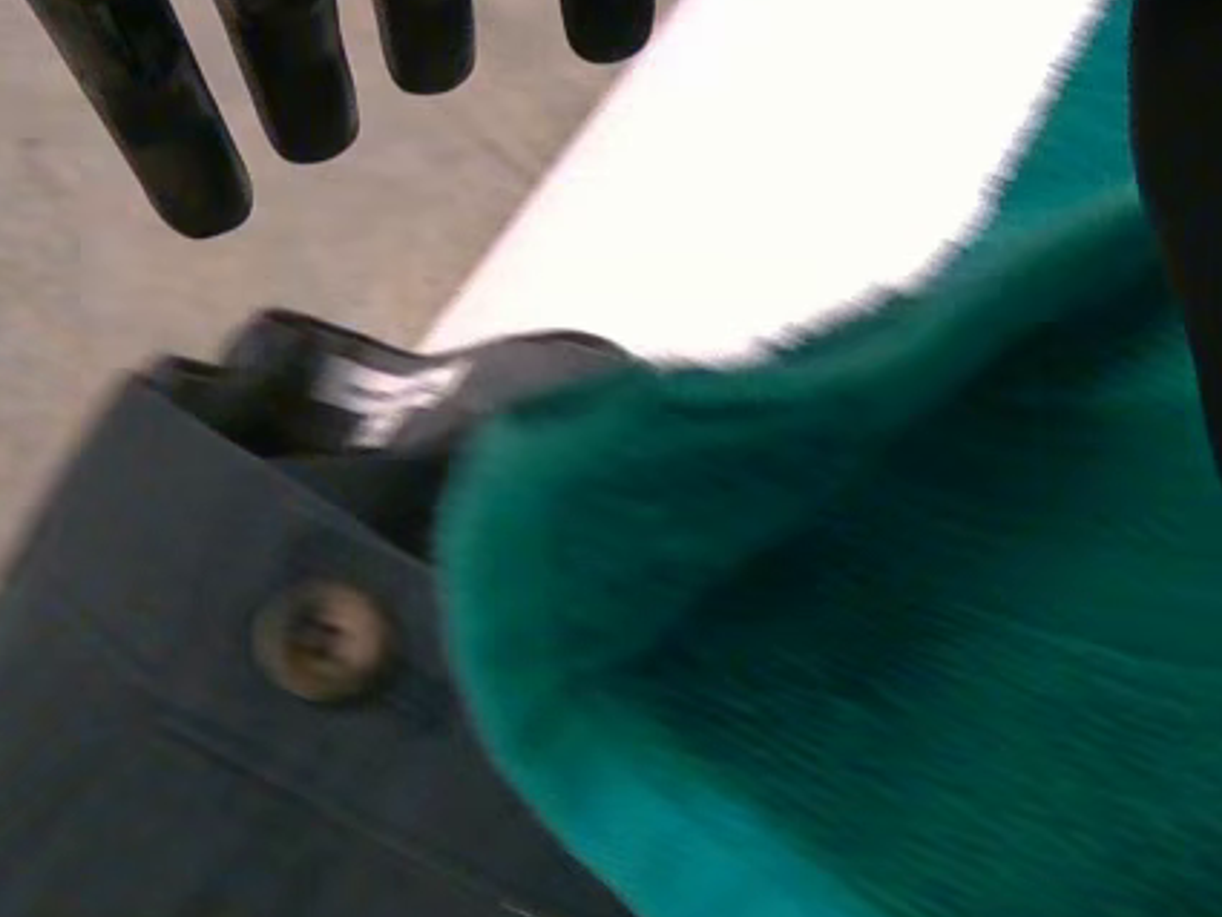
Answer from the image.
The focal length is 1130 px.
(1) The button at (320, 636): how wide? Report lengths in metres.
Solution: About 0.021 metres
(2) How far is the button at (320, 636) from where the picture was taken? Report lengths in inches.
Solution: About 6.6 inches
